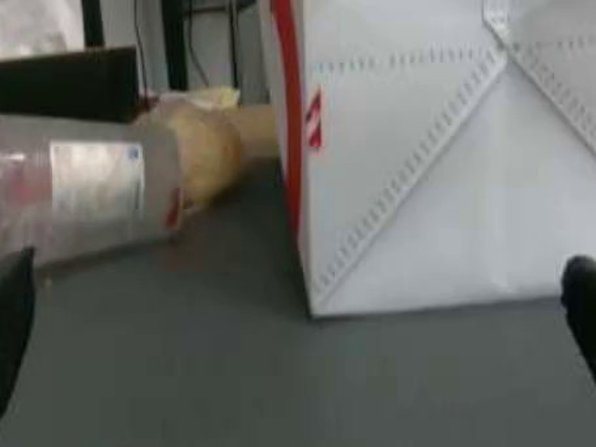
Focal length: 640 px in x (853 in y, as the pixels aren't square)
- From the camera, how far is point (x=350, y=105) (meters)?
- 0.305 meters
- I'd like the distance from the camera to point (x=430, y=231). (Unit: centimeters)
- 31.9 centimeters
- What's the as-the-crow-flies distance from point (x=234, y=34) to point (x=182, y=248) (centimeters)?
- 160.4 centimeters
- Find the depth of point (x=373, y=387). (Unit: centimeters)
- 27.5 centimeters
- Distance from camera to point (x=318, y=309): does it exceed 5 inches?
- yep
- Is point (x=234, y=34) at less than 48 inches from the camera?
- nope
